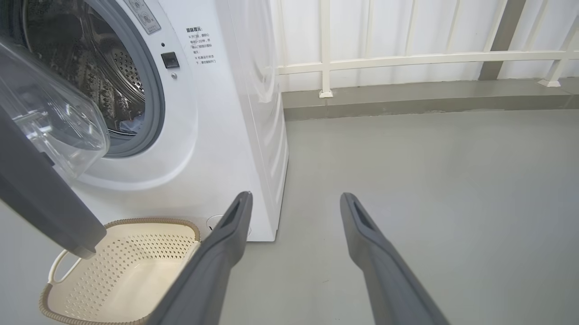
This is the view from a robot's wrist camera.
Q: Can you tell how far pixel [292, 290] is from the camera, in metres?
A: 0.452m
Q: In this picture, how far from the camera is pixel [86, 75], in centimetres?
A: 53.5cm
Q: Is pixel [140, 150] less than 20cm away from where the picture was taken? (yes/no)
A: No
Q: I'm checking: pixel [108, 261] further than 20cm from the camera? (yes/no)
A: Yes
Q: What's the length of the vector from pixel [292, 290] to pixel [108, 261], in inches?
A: 17.4in
